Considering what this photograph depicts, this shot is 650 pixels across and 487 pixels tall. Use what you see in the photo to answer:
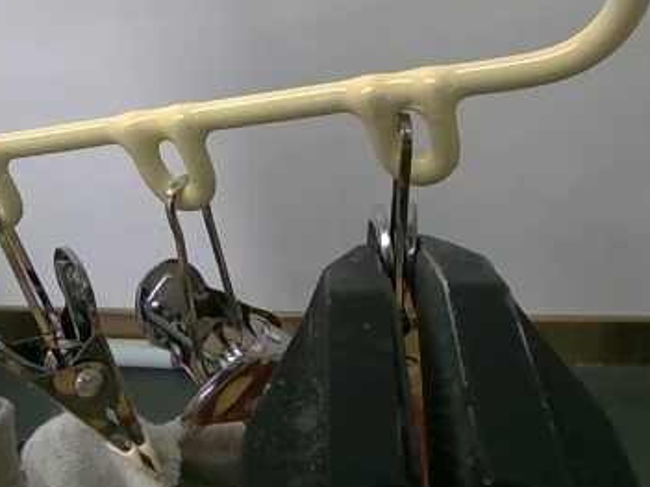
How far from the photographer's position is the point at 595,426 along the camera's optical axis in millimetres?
67

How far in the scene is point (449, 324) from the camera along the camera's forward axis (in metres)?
0.08

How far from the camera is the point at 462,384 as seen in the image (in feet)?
0.23

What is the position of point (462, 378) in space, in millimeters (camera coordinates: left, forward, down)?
(-13, 70, 13)

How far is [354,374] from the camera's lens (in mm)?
70

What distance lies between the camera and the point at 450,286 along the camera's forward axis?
0.08 metres

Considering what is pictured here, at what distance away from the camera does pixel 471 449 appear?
6.4 centimetres

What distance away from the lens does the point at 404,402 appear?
0.07m

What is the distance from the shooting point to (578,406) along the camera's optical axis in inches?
2.70

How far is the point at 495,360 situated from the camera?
0.235ft
